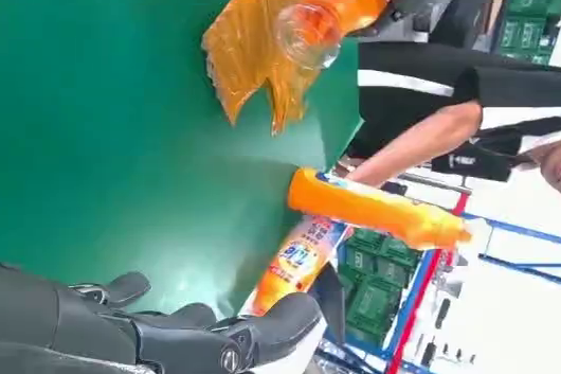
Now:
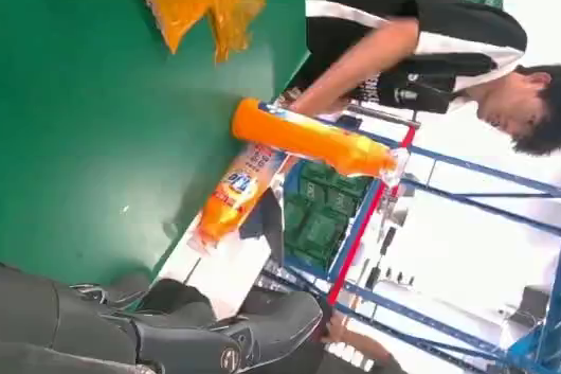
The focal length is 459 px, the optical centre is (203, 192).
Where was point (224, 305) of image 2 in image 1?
out of view
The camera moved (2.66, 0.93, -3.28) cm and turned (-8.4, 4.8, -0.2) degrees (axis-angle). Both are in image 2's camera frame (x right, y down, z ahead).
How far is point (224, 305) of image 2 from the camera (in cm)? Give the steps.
Match in image 1: out of view, so can't triangulate
Estimated depth: about 115.5 cm
